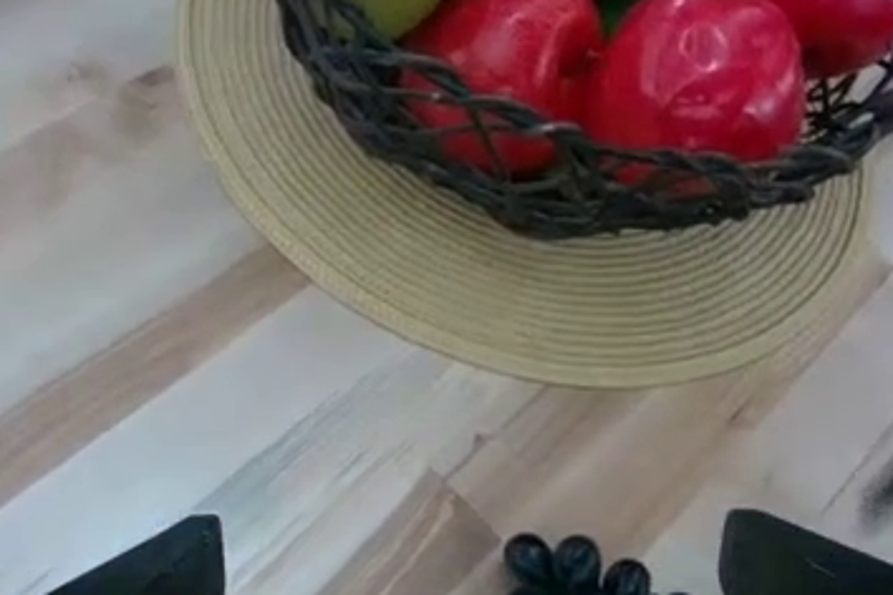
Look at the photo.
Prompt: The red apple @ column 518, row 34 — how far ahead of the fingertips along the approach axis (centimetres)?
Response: The approach depth from the fingertips to the red apple @ column 518, row 34 is about 24.1 centimeters.

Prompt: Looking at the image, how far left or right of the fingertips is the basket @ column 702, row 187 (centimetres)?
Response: Taken left-right from the claw, the basket is located 9.8 centimeters to the right.

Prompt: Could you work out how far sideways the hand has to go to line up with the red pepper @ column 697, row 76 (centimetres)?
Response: Measured sideways from the fingers, the position of the red pepper @ column 697, row 76 is 9.6 centimeters to the right.

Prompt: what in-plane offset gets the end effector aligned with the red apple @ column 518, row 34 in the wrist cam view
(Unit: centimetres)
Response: Pointing the fingers straight at the red apple @ column 518, row 34 calls for a shift of 3.4 centimeters to the right and 8.4 centimeters up.

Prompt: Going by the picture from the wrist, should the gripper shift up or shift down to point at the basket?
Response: The gripper, to aim squarely at the basket, must move in the image up.

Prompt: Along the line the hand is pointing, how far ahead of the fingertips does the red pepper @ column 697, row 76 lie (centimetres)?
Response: Looking down the gripper's axis, the fingertips are behind the red pepper @ column 697, row 76 by 21.7 centimeters.

